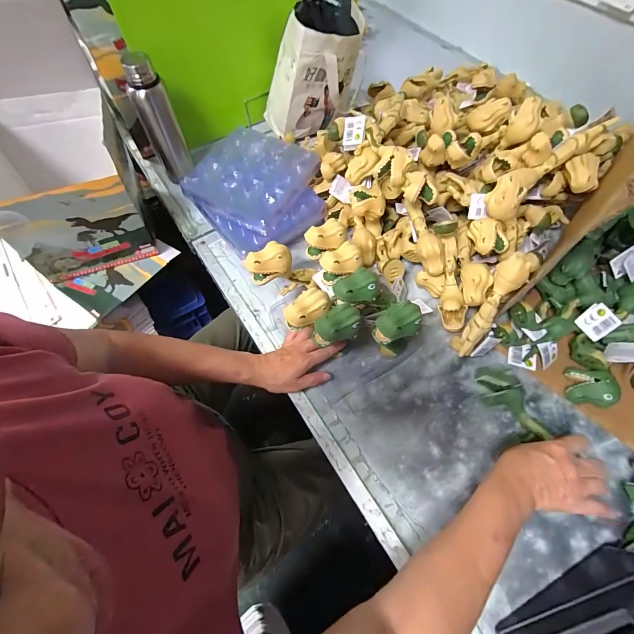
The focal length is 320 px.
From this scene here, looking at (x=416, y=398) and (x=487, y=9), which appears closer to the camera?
(x=416, y=398)

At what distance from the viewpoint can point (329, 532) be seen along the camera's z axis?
1000 millimetres

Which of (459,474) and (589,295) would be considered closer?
(459,474)

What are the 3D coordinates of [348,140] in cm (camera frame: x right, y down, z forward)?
(6.3, -35.4, 63.1)

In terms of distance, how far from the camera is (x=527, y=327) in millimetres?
569

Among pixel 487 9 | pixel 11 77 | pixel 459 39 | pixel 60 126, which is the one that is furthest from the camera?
pixel 459 39

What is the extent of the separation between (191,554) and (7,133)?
786 mm

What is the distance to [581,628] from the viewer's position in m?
0.390

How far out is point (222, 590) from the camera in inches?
11.12

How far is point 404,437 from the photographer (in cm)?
54.3

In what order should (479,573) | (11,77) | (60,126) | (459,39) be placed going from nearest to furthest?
(479,573)
(11,77)
(60,126)
(459,39)

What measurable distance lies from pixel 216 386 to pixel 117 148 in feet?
1.943

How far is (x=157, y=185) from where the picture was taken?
773 mm

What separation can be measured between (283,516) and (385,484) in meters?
0.189

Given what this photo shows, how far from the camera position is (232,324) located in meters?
0.782

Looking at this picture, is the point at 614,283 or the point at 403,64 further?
the point at 403,64

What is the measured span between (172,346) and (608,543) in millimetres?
681

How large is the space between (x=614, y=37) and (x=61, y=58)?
1.373m

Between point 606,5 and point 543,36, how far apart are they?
252 mm

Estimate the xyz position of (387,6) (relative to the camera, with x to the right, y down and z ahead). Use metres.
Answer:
(0.259, -1.148, 1.134)

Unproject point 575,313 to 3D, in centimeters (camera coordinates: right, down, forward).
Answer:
(44.9, -0.8, 57.5)

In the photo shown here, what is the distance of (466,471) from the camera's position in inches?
20.55

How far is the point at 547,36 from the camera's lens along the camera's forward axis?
38.23 inches
